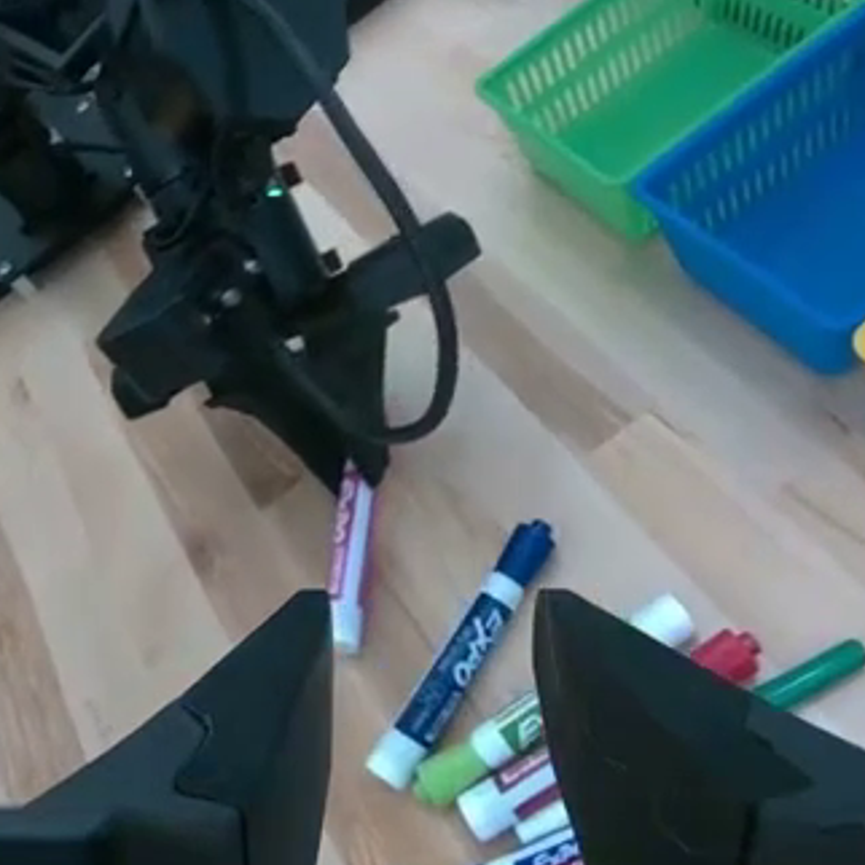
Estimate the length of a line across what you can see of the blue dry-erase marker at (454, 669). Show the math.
True span ≈ 11.9 cm
Endpoints: (384, 778), (546, 528)
Span in pixels = sqrt((546 - 384)^2 + (778 - 528)^2) = 298 px
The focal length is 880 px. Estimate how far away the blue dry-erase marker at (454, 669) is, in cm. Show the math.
Distance = focal length * true span / span in pixels = 880 * 11.9 / 298 = 35.1 cm
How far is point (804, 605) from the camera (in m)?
0.320
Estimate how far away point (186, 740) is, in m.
0.068
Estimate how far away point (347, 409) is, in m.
0.377
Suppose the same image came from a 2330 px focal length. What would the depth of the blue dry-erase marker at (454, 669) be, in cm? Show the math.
Distance = focal length * true span / span in pixels = 2330 * 11.9 / 298 = 93.0 cm
